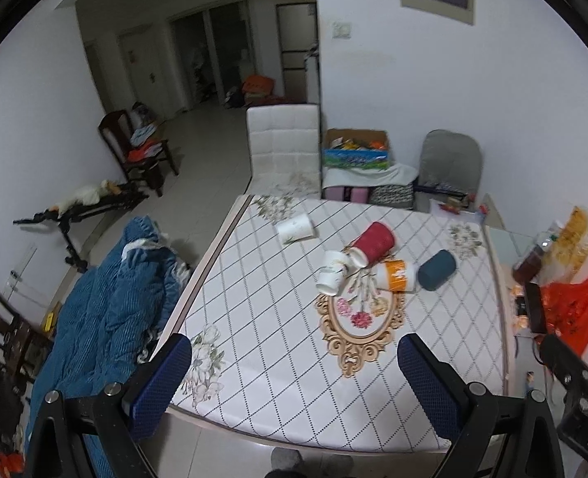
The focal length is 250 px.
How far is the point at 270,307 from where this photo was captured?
0.59 m

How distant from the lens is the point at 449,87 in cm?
97.8

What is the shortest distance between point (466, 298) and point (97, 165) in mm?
2714

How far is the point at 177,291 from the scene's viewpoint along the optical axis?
3.401ft

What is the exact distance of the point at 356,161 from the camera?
1.24 metres

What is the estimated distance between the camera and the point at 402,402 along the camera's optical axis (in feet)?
1.34

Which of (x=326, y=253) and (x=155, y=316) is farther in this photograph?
(x=155, y=316)

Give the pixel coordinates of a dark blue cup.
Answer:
(436, 270)

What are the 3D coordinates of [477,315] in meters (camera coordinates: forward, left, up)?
(0.515, -0.482, -0.190)

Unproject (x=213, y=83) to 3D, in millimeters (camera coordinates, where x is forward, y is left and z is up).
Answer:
(3907, 1471, 2913)

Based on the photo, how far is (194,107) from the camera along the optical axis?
4.18m

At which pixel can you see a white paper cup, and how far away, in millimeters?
(295, 227), 688 millimeters

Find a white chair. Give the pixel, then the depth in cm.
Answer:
[284, 146], 136.1 cm

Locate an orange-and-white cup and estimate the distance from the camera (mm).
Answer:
[397, 274], 545 mm

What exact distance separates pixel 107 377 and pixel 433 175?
1948mm

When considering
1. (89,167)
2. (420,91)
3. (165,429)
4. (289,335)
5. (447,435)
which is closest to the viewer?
(447,435)

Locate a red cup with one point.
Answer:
(373, 242)

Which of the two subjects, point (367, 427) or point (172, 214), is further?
point (172, 214)

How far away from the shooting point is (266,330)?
21.58 inches

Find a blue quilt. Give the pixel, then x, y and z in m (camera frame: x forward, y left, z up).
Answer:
[106,311], at (0.915, 0.881, -0.317)

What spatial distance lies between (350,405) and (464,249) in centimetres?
57.4

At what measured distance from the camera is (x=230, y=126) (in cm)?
315.8

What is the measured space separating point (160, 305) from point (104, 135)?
6.250 feet
